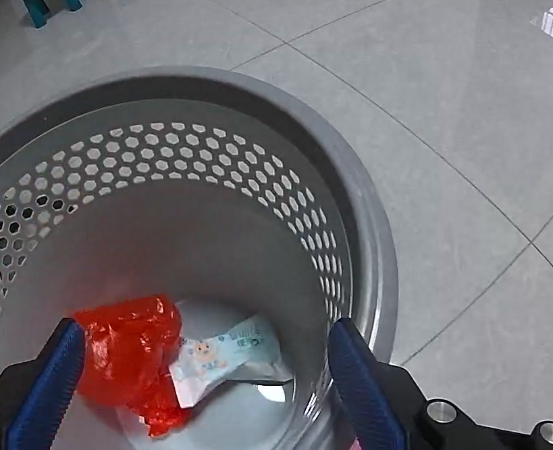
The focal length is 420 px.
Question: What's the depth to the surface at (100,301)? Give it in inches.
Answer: 13.2 inches.

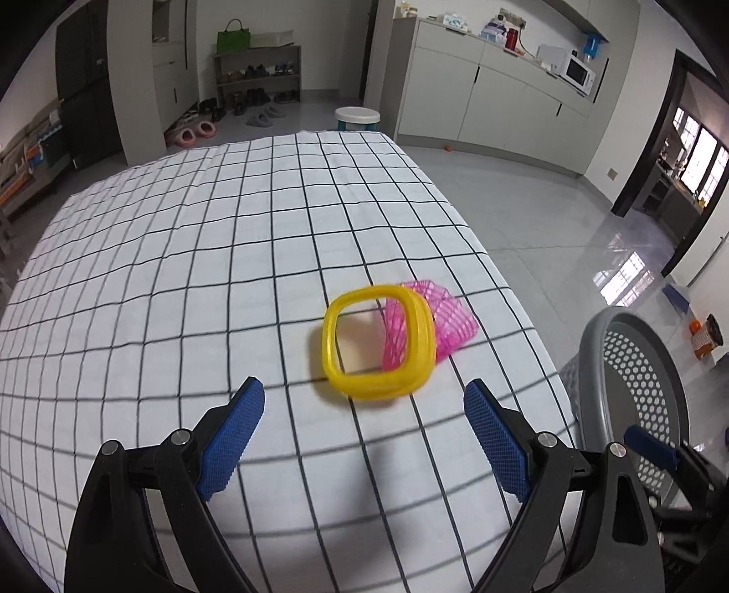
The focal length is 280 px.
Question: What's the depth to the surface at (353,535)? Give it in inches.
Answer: 4.7 inches.

